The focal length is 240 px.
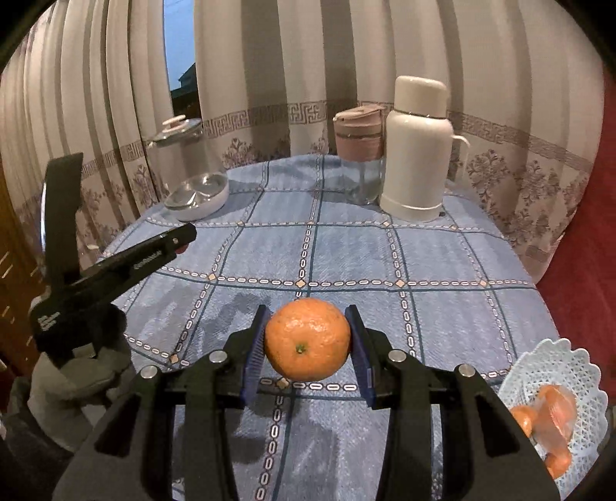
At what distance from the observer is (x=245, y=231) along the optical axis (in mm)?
390

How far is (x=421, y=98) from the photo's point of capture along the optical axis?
0.883 ft

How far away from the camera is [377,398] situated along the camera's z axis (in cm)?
6.1

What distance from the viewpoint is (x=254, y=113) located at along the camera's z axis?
1.744 feet

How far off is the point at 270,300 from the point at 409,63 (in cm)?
56.4

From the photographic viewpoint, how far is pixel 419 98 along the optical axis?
0.889 feet

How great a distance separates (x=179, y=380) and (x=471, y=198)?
597mm

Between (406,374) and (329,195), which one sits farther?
(329,195)

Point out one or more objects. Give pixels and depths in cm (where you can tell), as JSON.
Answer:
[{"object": "white lacy basket", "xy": [554, 362]}, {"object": "clear bag", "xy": [550, 420]}, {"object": "orange mandarin", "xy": [308, 338], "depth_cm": 8.9}]

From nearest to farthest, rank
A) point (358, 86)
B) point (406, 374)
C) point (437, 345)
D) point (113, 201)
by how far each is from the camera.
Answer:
point (406, 374) < point (437, 345) < point (358, 86) < point (113, 201)

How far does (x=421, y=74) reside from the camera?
14.71 inches

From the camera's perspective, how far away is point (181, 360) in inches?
8.62

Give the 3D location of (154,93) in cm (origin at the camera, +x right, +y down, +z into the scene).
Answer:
(-42.3, -44.7, 44.8)

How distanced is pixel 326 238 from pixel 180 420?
12.16 inches

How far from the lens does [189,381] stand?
0.061 metres

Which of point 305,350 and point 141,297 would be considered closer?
point 305,350

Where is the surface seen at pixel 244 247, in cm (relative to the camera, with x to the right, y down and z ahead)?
(-9.3, -0.8, 35.6)

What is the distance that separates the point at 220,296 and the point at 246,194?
0.918ft
